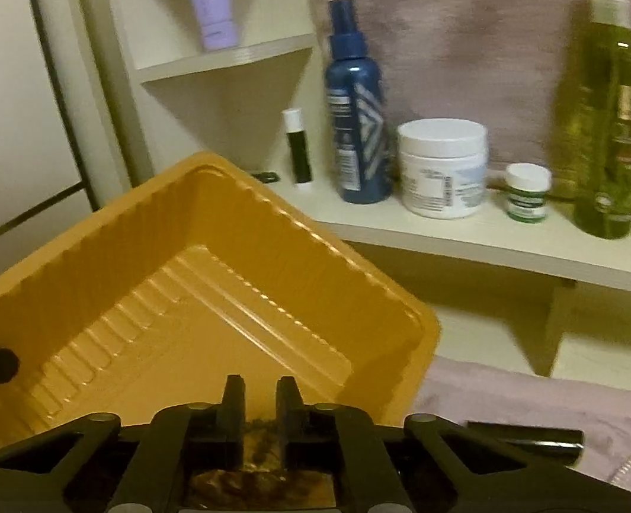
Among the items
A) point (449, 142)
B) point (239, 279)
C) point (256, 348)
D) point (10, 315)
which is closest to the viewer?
point (10, 315)

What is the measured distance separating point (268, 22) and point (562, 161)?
0.868 feet

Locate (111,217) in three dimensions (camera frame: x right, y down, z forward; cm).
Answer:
(-11.6, -2.4, 23.5)

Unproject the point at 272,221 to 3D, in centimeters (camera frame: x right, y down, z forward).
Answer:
(-3.0, -2.4, 30.4)

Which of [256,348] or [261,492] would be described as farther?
[256,348]

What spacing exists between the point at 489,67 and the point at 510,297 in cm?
19.4

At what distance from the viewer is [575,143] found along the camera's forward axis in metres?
0.269

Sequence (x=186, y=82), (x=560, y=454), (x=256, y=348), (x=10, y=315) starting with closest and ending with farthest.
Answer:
(x=10, y=315)
(x=560, y=454)
(x=256, y=348)
(x=186, y=82)

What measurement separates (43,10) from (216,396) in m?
0.498

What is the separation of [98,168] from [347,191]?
34.9 centimetres

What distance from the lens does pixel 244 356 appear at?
0.285 metres

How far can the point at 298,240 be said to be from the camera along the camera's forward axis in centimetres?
30.3

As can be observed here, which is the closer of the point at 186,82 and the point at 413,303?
the point at 413,303

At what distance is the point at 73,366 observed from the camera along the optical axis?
225mm

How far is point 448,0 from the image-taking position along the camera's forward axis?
26.2cm

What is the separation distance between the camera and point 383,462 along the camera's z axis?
70mm

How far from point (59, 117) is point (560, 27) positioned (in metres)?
0.536

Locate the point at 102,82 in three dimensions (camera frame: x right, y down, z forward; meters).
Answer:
(-0.257, -0.222, 0.474)

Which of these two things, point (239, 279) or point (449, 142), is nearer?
point (449, 142)

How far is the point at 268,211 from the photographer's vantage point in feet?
0.993

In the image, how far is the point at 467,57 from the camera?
0.913ft

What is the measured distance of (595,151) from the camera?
23.0 cm

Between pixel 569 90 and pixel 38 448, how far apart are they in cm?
33.2
